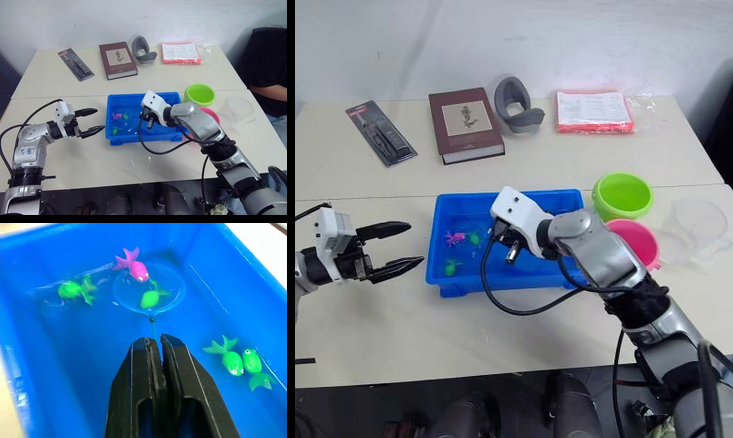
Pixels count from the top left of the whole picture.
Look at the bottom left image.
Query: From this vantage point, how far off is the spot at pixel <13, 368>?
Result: Depth: 9.4 cm.
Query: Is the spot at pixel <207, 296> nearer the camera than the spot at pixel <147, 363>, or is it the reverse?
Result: The closer one is the spot at pixel <147, 363>.
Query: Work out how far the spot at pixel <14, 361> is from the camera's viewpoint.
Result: 9.6 cm from the camera.
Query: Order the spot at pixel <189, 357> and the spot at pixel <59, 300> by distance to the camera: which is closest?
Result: The closer one is the spot at pixel <189, 357>.
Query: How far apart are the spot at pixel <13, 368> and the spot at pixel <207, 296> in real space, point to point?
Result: Somewhere around 17.5 cm.
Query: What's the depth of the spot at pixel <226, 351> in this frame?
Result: About 16.2 cm from the camera.
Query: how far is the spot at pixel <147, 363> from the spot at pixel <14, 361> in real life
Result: I'd say 7.9 cm.
